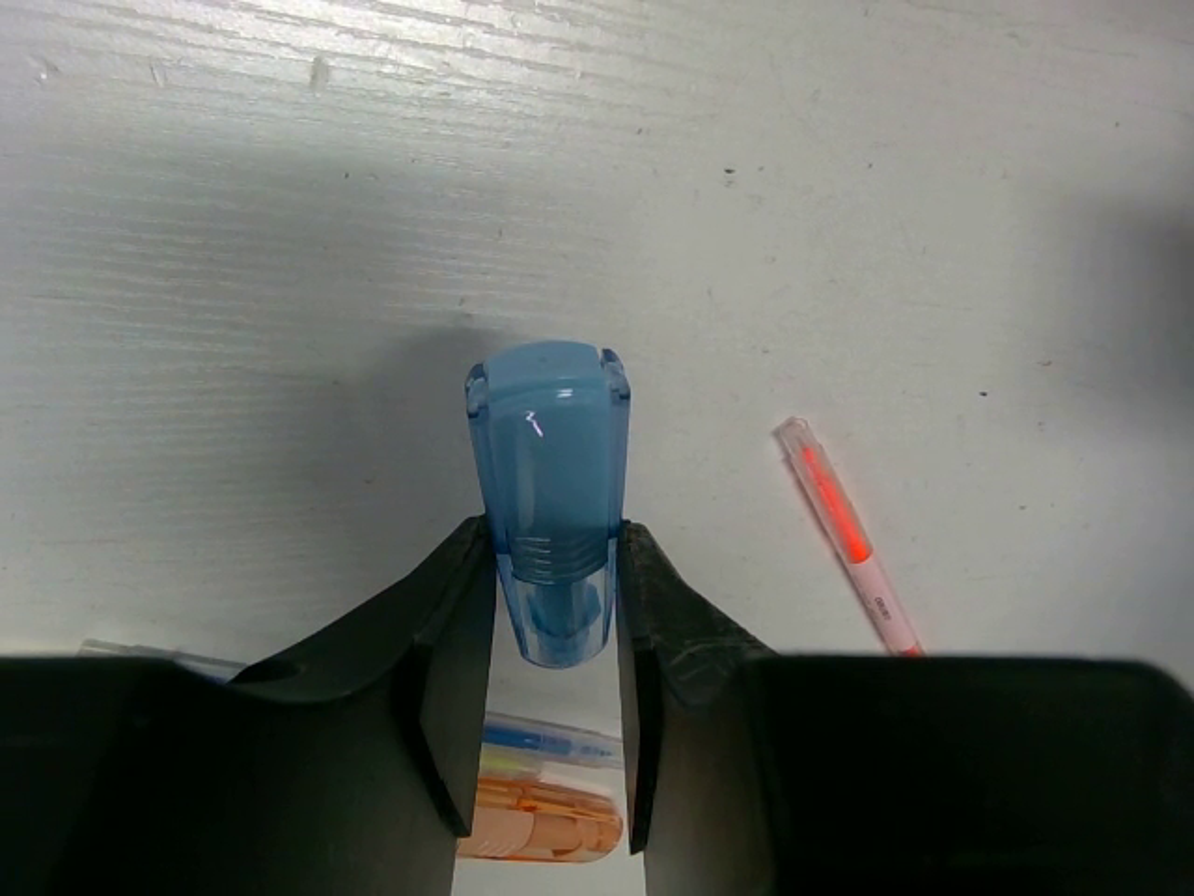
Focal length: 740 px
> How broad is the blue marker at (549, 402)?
I'd say 25 millimeters.
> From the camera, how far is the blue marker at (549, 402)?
Roughly 115 millimeters from the viewpoint.
